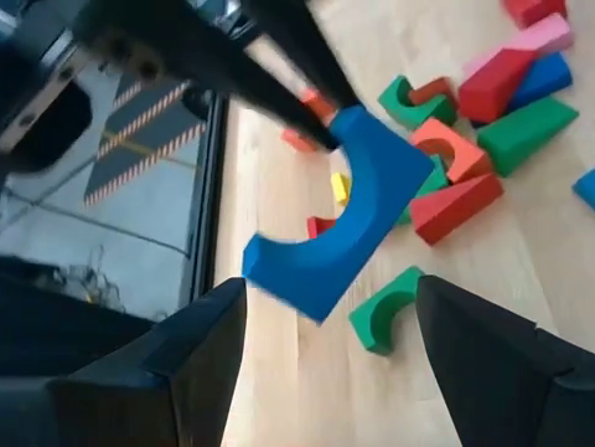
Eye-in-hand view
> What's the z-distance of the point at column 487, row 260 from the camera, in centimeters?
27.1 centimeters from the camera.
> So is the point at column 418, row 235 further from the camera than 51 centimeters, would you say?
nope
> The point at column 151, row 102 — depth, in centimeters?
About 312.7 centimeters from the camera.
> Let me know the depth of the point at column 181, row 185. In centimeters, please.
Maybe 228.4 centimeters.
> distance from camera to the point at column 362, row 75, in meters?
Roughly 0.430 meters from the viewpoint.
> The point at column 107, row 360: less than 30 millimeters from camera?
nope
